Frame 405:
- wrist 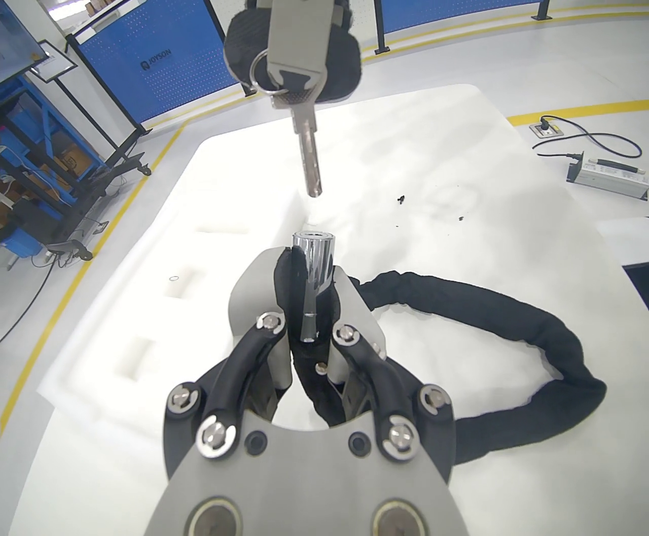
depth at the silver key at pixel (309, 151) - 105 millimetres
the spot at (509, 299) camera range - 194 millimetres
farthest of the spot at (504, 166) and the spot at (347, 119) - The spot at (347, 119)
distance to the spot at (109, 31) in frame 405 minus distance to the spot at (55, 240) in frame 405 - 501 millimetres
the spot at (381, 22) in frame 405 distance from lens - 2077 millimetres
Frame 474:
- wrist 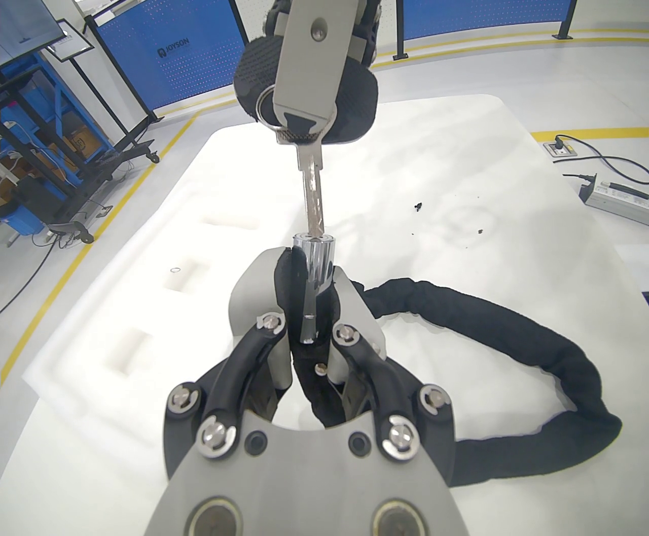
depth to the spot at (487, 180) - 305 millimetres
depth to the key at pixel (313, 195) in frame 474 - 101 millimetres
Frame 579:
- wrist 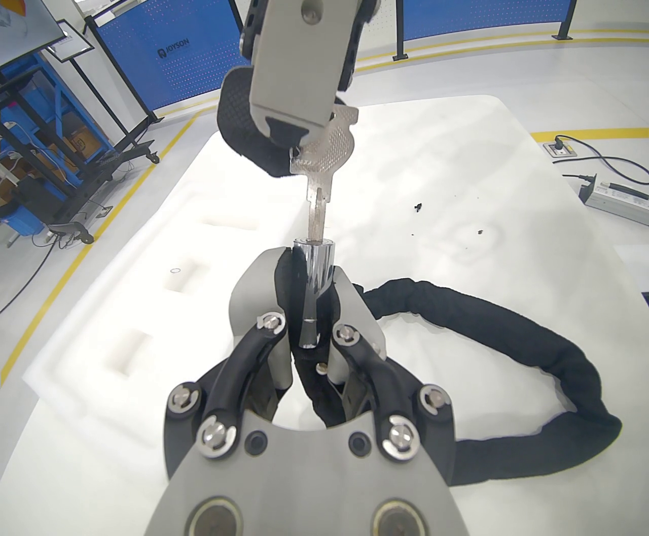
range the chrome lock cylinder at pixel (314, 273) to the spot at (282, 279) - 14 millimetres
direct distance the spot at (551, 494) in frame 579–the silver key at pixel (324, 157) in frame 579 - 239 millimetres
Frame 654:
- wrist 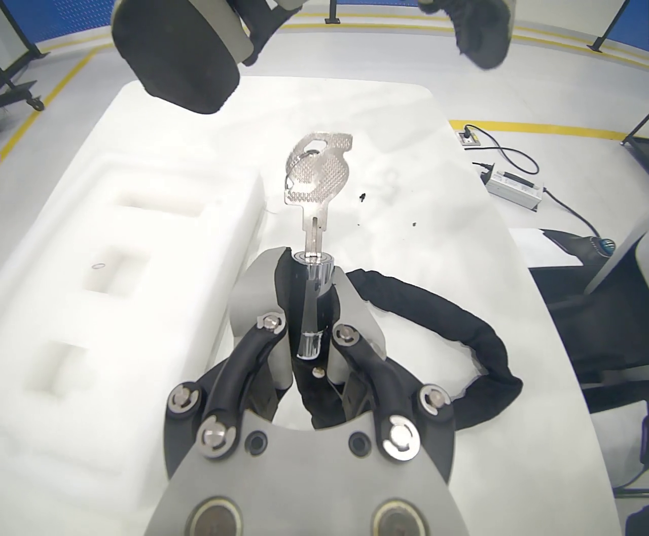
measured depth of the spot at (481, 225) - 303 millimetres
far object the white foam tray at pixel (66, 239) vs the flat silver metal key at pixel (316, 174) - The white foam tray
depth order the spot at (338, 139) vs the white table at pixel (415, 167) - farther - The white table at pixel (415, 167)
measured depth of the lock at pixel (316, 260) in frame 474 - 102 millimetres
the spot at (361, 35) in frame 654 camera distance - 2095 millimetres
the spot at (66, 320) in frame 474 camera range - 243 millimetres
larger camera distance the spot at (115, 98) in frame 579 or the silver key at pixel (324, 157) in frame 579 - The spot at (115, 98) in frame 579
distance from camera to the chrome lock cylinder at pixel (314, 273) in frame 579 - 101 millimetres
